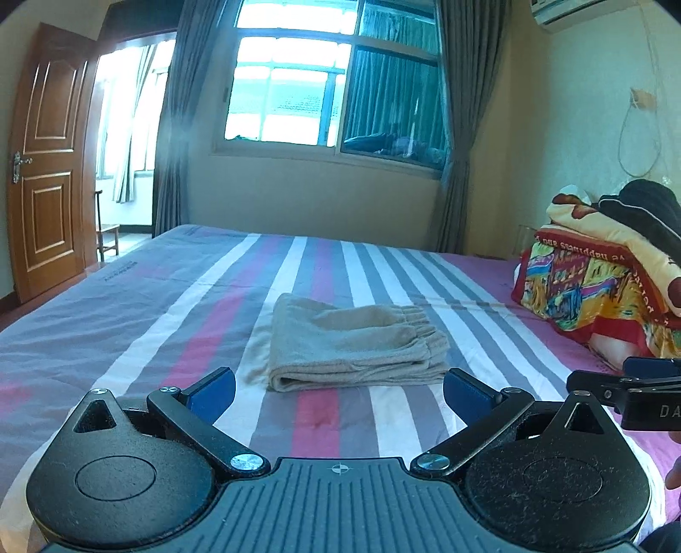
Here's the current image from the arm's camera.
The depth at the spot at <207, 199> is 6.2 feet.
The distance of the spot at <256, 205> from the spot at <284, 438> is about 6.1 feet.
The spot at <284, 438> and the spot at <319, 209> differ in depth, and the closer of them is the spot at <284, 438>.
In camera coordinates, the spot at <256, 205> has a depth of 6.4 feet.
The depth of the spot at <474, 254> is 7.4 feet.
